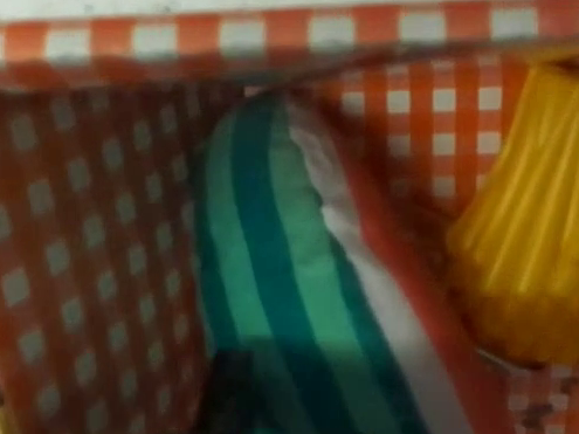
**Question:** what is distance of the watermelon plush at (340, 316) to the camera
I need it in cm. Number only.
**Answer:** 15.3

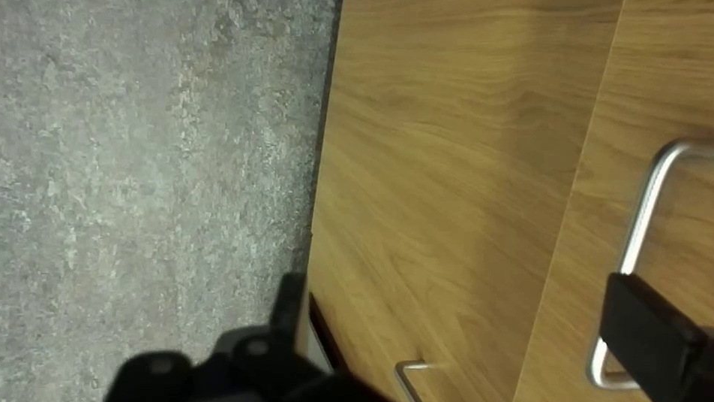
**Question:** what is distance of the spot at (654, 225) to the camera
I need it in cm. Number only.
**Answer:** 24.2

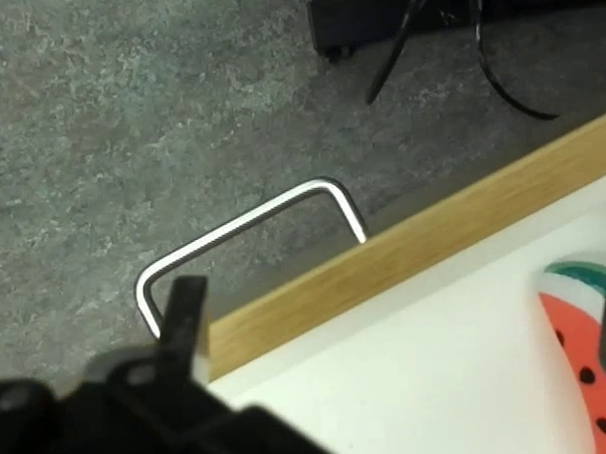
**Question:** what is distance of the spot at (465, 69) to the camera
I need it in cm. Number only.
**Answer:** 106.5

